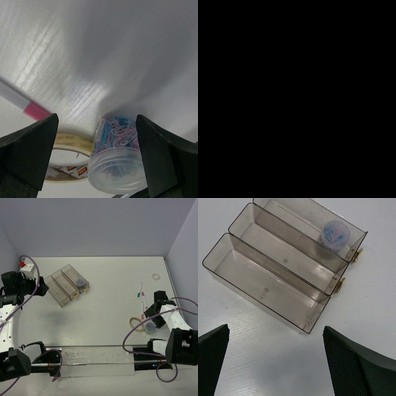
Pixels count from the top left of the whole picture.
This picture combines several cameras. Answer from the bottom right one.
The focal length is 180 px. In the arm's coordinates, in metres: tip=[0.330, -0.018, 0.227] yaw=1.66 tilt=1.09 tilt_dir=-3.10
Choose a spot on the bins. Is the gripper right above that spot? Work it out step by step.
Bins: pixel (264, 290)
Where the gripper would land: (270, 338)
Offset right in the picture ≈ -0.013 m
Offset up in the picture ≈ 0.098 m
Picture right, in the arm's axes = (cos(yaw), sin(yaw)) = (cos(1.66), sin(1.66)) = (-0.089, 0.996)
Picture up, in the arm's axes = (-sin(yaw), cos(yaw)) = (-0.996, -0.089)
Move = offset right × picture right + offset up × picture up = -0.013 × (-0.089, 0.996) + 0.098 × (-0.996, -0.089) = (-0.096, -0.022) m
Target = tip + move = (0.330, -0.018) + (-0.096, -0.022) = (0.234, -0.040) m
Length of the move = √((-0.096)² + (-0.022)²) = 0.098 m
Lined up (within 0.02 m)? 0.098 ≥ 0.02, so no
